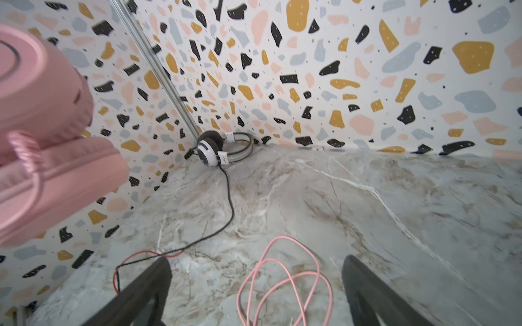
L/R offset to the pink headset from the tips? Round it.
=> 14 centimeters to the left
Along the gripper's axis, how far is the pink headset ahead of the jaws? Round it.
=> 5 centimeters
